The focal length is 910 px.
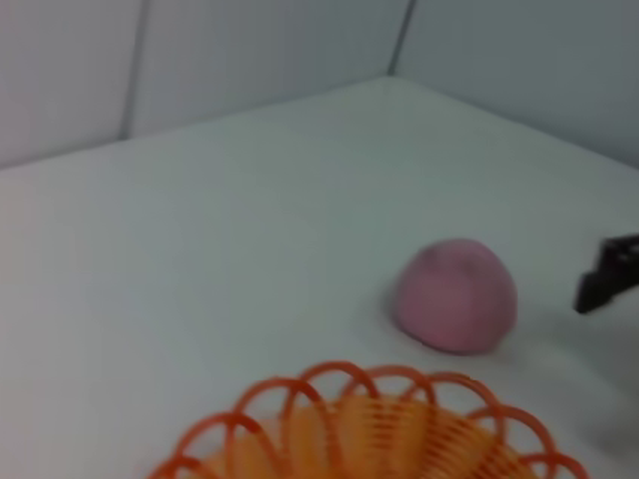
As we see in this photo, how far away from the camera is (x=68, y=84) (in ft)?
1.624

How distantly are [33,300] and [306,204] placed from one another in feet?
0.655

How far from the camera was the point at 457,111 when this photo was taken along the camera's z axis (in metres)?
0.787

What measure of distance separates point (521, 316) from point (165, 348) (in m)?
0.202

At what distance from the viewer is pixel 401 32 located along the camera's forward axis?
807 millimetres

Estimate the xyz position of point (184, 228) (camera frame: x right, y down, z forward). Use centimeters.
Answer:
(-7.1, -0.6, 48.1)

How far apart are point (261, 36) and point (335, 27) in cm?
9.8

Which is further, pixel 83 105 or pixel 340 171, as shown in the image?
pixel 340 171

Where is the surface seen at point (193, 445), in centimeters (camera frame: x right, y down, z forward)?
(-4.6, 7.6, 33.5)

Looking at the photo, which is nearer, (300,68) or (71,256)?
(71,256)

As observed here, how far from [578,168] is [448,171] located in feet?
0.450

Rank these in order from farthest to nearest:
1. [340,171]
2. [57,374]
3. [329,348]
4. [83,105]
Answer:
[340,171] > [83,105] > [329,348] > [57,374]

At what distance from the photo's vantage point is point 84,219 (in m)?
0.463

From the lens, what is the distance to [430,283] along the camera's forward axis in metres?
0.424

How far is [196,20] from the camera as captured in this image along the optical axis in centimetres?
56.0

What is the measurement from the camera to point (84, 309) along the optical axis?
39.4 centimetres

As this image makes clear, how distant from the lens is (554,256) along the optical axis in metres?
0.569

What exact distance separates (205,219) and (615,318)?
23.6cm

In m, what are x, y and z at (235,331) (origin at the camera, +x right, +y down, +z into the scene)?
(-0.038, 0.041, 0.407)

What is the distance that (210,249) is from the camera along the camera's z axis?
0.468m

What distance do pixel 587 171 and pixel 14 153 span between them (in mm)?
447

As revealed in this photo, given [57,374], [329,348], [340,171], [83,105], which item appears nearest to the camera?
[57,374]

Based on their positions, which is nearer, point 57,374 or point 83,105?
point 57,374
